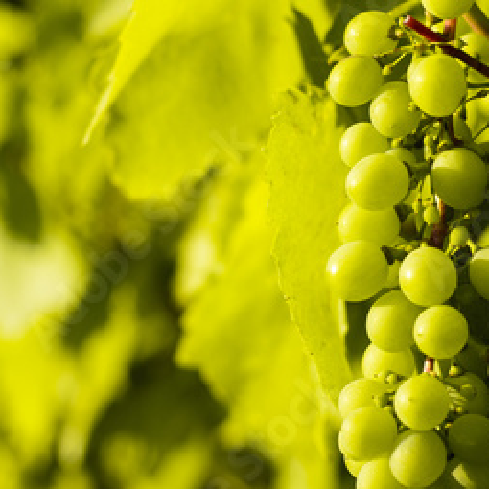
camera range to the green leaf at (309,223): 0.338 m
